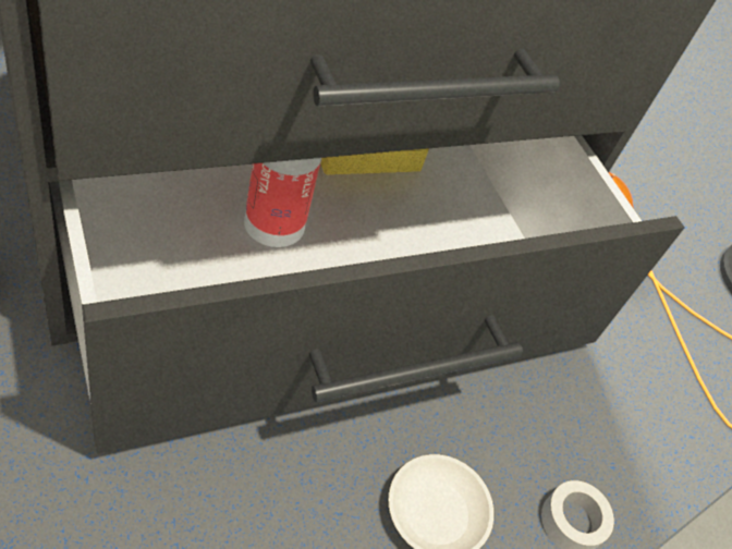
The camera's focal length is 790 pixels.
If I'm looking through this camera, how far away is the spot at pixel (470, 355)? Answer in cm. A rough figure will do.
Approximately 55 cm.
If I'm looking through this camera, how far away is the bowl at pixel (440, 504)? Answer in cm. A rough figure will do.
Approximately 57 cm.
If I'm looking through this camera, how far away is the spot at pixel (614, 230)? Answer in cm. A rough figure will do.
Approximately 55 cm.
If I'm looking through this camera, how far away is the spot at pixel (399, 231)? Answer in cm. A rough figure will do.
Approximately 72 cm.
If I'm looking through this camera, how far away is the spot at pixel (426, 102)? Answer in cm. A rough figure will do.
Approximately 51 cm.
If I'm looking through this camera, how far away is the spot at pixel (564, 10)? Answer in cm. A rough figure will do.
Approximately 48 cm.
